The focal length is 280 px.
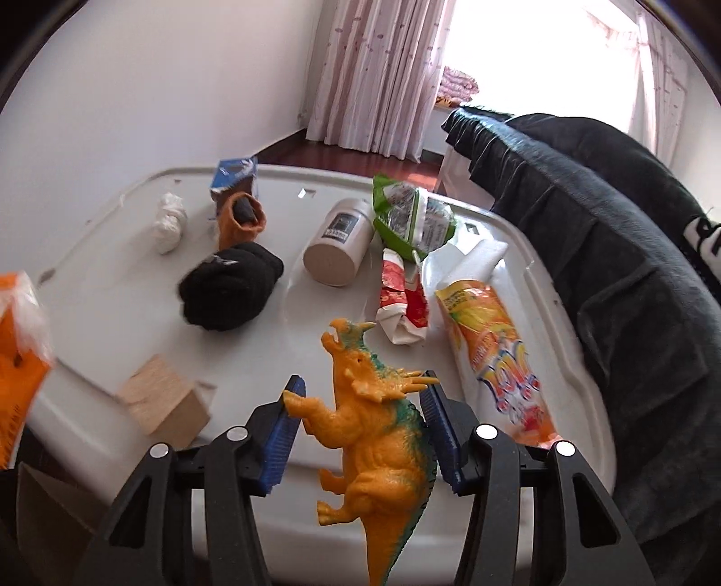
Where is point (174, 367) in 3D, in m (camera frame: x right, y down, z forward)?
(-0.124, 0.035, 0.150)

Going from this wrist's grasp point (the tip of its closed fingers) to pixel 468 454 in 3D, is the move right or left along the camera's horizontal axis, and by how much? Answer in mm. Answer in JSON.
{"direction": "right", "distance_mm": 30}

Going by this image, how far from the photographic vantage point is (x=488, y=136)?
1.888 feet

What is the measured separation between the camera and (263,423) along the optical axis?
0.082 meters

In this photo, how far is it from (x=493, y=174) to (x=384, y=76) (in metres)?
1.346

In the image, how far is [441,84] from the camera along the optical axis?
1.375 meters

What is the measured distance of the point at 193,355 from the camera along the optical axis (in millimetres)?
159

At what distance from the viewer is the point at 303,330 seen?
192mm

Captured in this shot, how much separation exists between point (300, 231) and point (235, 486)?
256 mm

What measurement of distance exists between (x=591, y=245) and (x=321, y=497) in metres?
0.360

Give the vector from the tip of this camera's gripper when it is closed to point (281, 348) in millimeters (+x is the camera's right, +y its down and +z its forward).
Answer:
(-55, -13, 49)

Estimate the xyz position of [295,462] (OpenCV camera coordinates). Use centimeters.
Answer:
(-3.6, 7.9, 12.9)

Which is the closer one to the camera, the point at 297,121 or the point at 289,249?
the point at 289,249

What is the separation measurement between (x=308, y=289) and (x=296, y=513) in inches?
6.44

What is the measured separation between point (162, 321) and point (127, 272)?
9.1 cm

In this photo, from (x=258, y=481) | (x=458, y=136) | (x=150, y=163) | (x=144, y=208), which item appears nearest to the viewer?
(x=258, y=481)

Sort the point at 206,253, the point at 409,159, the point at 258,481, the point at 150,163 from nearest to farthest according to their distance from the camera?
the point at 258,481 → the point at 206,253 → the point at 150,163 → the point at 409,159

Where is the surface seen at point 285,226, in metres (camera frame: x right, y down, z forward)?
(-0.082, -0.093, 0.277)

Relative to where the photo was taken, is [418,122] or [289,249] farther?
[418,122]

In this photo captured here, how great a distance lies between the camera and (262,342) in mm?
178

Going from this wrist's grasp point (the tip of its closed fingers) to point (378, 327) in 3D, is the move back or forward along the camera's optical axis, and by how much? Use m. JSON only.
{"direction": "forward", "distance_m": 0.077}

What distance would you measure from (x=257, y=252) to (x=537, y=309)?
27.7 centimetres

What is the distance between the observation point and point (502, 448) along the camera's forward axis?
66mm

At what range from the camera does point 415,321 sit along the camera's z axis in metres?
0.190

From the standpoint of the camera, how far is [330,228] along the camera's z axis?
0.217 m

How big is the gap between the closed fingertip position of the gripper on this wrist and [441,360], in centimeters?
8.6

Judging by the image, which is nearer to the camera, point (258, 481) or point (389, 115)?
point (258, 481)
